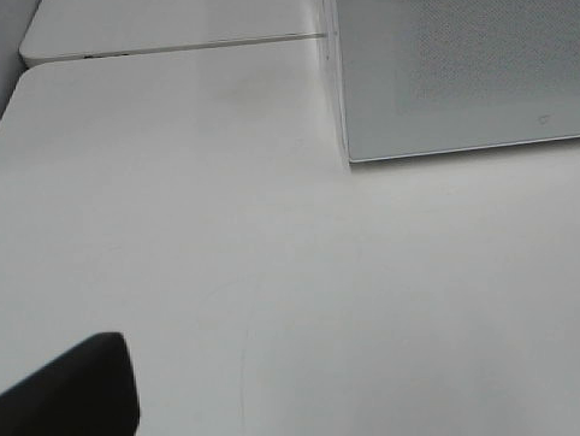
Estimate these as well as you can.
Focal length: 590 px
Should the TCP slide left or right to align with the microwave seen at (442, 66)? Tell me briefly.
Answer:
To center on the microwave seen at (442, 66), the arm must translate right.
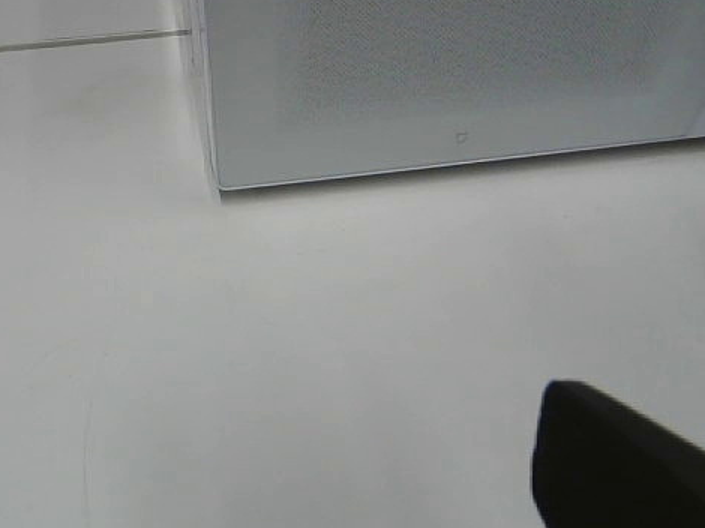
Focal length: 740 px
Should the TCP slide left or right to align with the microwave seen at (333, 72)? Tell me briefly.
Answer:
To center on the microwave seen at (333, 72), the arm must translate right.
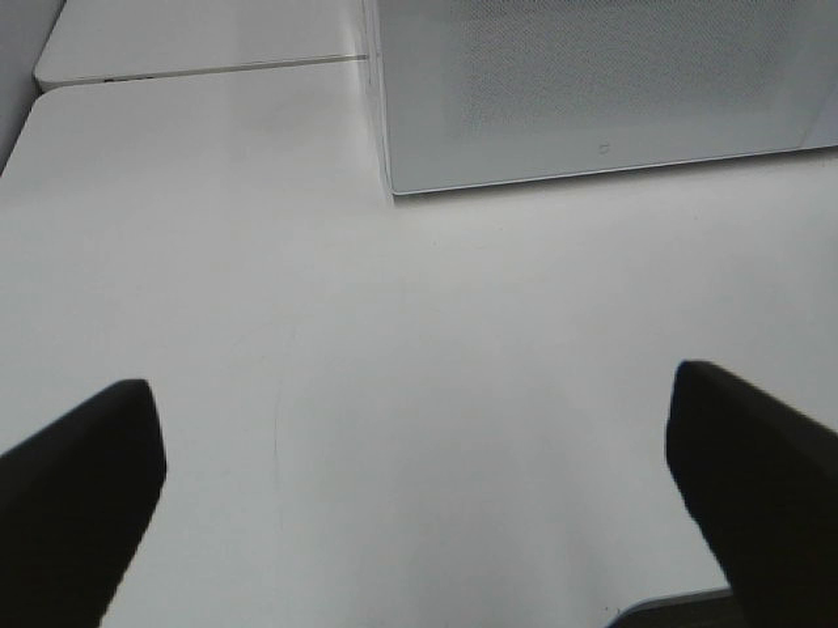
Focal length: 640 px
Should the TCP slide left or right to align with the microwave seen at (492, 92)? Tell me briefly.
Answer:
To center on the microwave seen at (492, 92), the arm must translate right.
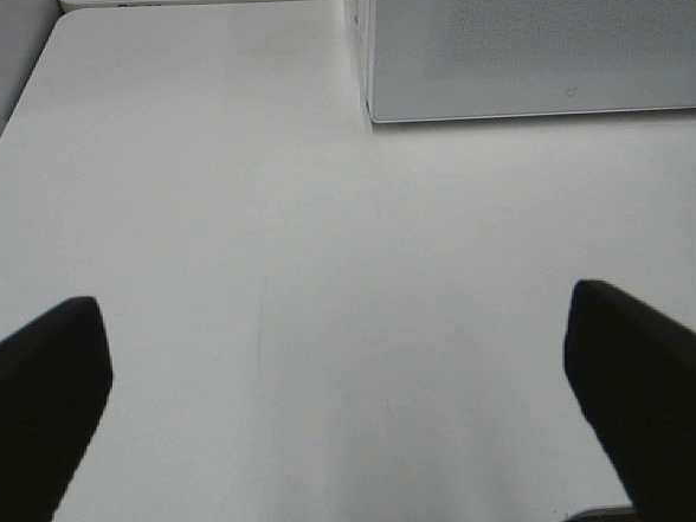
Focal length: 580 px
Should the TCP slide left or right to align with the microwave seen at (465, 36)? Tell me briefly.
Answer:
To center on the microwave seen at (465, 36), the arm must translate right.
